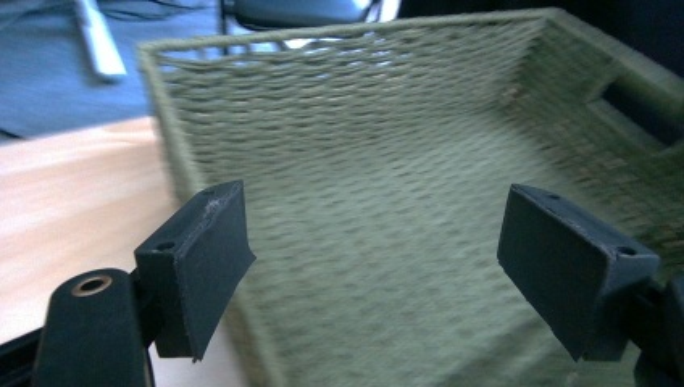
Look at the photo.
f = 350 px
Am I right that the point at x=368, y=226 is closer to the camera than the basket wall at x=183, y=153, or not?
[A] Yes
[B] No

[B]

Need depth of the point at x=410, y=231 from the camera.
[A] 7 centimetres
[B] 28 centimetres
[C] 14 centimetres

[B]

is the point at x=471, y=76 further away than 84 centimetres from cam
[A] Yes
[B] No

[B]

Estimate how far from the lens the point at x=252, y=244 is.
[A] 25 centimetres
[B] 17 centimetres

[A]

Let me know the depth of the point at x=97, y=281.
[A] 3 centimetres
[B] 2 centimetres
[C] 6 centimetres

[C]

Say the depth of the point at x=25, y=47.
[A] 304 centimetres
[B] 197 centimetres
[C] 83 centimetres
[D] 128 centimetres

[D]

